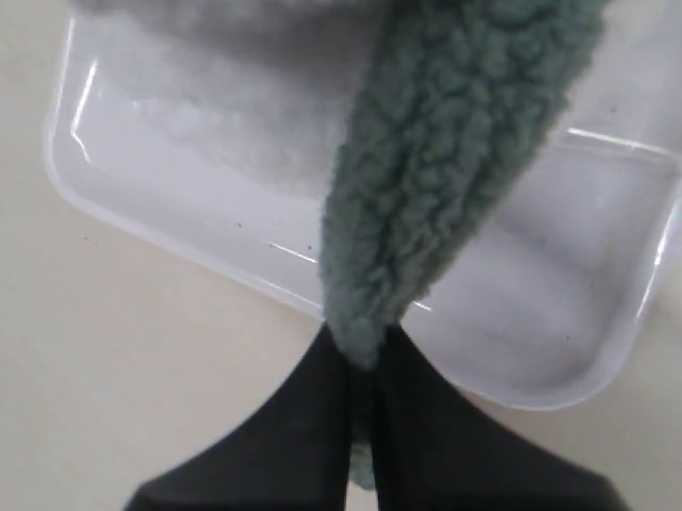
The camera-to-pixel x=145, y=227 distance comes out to twenty-four centimetres.
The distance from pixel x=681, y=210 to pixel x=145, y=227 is twenty-one centimetres.
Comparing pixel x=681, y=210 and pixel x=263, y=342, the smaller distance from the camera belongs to pixel x=681, y=210.
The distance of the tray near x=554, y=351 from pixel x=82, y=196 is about twenty-two centimetres.
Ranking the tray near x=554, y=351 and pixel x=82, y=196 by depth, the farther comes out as pixel x=82, y=196.
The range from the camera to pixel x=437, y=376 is nine centimetres.
